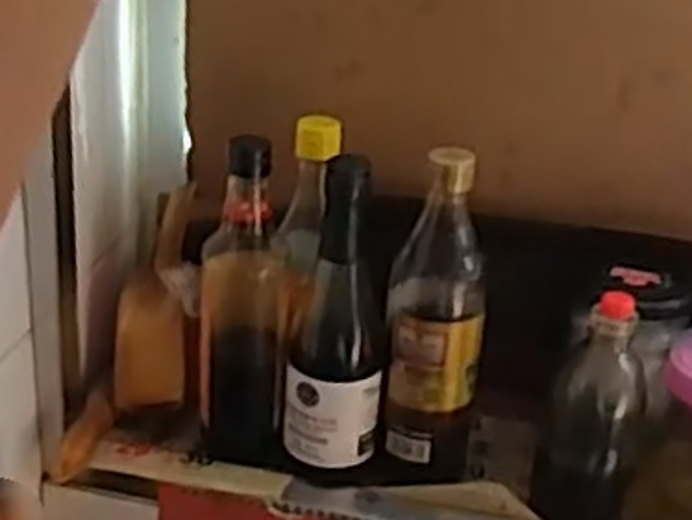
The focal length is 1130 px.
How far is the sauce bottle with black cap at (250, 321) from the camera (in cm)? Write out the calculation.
Edges: (246, 134), (246, 465)
True size ≈ 23.1 cm
Apparent size = 465 - 134 = 331 px
Distance = focal length * true size / apparent size = 1130 * 23.1 / 331 = 78.9 cm
